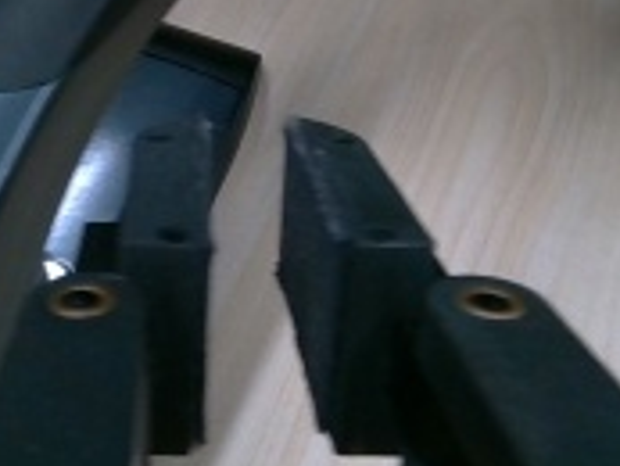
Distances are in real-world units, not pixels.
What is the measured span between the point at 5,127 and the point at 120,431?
0.251 feet

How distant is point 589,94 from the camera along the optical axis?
0.258 metres

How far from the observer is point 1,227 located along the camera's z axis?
0.384 feet

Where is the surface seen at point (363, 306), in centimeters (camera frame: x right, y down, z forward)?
(0.5, 0.8, 8.4)

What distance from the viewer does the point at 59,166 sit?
5.14 inches

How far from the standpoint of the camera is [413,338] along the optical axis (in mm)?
83

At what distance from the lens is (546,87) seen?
0.258 m

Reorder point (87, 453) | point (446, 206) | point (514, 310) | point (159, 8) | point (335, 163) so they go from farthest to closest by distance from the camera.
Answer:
point (446, 206)
point (159, 8)
point (335, 163)
point (514, 310)
point (87, 453)

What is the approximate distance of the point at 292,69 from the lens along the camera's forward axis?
24.9cm

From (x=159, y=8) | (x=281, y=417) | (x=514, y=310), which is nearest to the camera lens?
(x=514, y=310)

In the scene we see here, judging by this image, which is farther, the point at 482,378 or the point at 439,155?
the point at 439,155

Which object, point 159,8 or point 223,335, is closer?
point 159,8

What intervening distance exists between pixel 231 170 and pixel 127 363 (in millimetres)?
163

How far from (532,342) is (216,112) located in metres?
0.157

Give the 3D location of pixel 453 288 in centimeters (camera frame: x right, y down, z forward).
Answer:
(1.4, 0.5, 8.1)

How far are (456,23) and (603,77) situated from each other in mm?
49

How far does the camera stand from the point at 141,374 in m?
0.066

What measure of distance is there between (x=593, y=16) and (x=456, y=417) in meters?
0.241

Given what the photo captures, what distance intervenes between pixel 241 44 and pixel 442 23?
69mm

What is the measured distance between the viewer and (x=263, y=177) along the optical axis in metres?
0.226

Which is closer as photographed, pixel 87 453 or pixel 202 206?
pixel 87 453

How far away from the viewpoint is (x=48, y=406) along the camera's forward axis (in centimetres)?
6.1

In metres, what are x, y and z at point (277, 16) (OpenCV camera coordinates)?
(-0.011, -0.073, 0.261)
